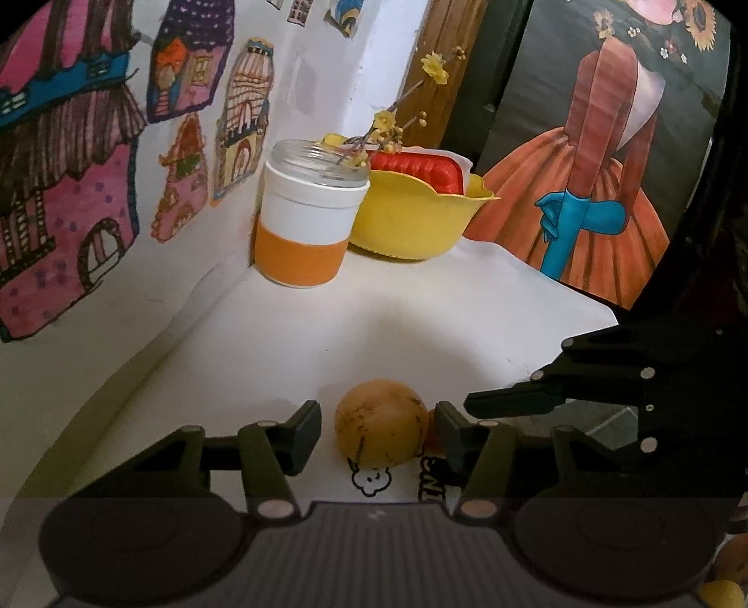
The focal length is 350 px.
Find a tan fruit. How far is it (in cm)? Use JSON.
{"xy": [380, 416], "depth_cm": 15.4}
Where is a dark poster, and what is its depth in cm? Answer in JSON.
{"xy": [598, 142], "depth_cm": 57.6}
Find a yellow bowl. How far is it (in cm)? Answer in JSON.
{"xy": [403, 220], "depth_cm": 31.4}
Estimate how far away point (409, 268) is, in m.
0.37
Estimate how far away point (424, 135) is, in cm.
44.6
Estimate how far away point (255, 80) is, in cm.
16.5
